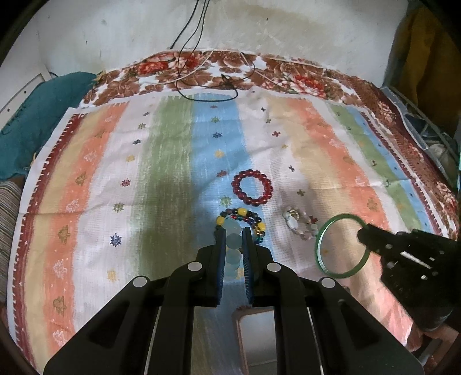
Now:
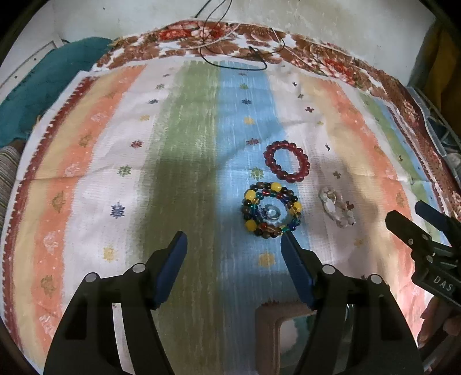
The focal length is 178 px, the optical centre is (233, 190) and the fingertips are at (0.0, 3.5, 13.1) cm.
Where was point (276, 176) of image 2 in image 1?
[243, 202]
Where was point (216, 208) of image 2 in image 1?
[193, 234]
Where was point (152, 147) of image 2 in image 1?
[139, 185]
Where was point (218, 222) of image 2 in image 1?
[196, 245]
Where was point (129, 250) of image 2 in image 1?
[128, 271]
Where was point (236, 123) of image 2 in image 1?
[208, 157]
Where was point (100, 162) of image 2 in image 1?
[97, 200]
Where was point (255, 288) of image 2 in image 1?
[229, 296]
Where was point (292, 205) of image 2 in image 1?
[256, 226]
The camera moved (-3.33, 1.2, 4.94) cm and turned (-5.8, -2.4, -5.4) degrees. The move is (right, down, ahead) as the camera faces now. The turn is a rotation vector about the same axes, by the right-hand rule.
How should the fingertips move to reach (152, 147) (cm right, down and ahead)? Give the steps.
In image 1: (139, 185)
Lens distortion: too large to triangulate
Depth ≈ 24.9 cm
Right of the camera ≈ -12.5 cm
Down from the camera ≈ -6.6 cm
From the fingertips = (right, down, depth) − fingertips = (-12.5, -6.6, 24.9) − (0.0, 3.5, 13.1) = (-12.5, -10.1, 11.8) cm
Between the fingers? no
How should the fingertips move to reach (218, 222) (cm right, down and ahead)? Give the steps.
In image 1: (196, 245)
Lens distortion: too large to triangulate
Depth ≈ 20.8 cm
Right of the camera = (x − centre x) × depth ÷ focal length = (218 − 233) × 20.8 ÷ 178 = -1.8 cm
Down from the camera = (y − centre y) × depth ÷ focal length = (222 − 190) × 20.8 ÷ 178 = 3.7 cm
From the fingertips = (right, down, depth) − fingertips = (-1.8, 3.7, 20.8) − (0.0, 3.5, 13.1) = (-1.8, 0.2, 7.7) cm
Between the fingers? no
